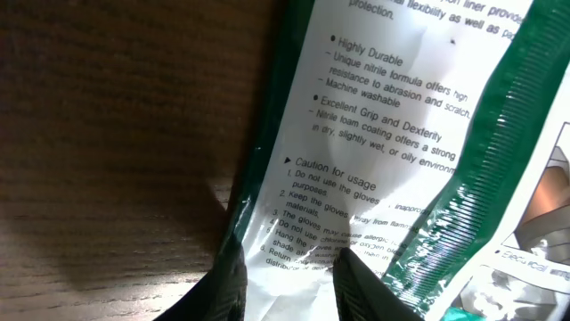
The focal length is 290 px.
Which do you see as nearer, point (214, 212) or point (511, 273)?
point (214, 212)

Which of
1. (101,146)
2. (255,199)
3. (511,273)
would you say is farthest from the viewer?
(511,273)

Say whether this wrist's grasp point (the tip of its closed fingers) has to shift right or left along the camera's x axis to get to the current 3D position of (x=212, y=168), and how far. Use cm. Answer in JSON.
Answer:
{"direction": "left", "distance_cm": 2.1}

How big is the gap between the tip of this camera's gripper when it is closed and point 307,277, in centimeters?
1.4

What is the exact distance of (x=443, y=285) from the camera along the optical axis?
114mm

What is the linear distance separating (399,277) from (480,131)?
59mm

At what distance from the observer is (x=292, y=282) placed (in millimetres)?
103

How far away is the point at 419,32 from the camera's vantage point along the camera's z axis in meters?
0.07

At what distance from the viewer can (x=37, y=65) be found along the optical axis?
0.06m

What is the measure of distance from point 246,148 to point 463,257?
0.09 meters

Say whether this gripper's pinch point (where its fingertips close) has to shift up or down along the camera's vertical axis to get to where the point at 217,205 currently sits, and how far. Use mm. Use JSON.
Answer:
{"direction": "up", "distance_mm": 20}

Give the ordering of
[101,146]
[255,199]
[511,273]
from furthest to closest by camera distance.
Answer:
[511,273], [255,199], [101,146]

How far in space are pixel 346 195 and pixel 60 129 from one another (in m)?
0.08

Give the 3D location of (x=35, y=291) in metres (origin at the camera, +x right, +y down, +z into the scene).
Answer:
(-0.067, 0.034, 0.076)

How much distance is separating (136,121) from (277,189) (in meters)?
0.04

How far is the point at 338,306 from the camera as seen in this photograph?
0.281 feet

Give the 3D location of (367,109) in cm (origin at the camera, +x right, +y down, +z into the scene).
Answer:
(2.2, -1.4, 8.1)

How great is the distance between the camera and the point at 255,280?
0.324 ft

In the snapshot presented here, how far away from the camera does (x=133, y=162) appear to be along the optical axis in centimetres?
7.5

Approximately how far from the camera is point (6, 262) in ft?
0.23

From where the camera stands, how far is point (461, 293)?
0.12 meters

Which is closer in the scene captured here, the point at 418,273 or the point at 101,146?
the point at 101,146

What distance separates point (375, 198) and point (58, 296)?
95 mm

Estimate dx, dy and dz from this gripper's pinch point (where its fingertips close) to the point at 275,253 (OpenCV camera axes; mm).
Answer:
(-3, -3, 0)

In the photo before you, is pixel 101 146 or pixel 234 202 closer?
pixel 101 146

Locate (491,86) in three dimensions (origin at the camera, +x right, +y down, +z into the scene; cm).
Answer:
(5.9, -2.2, 8.3)
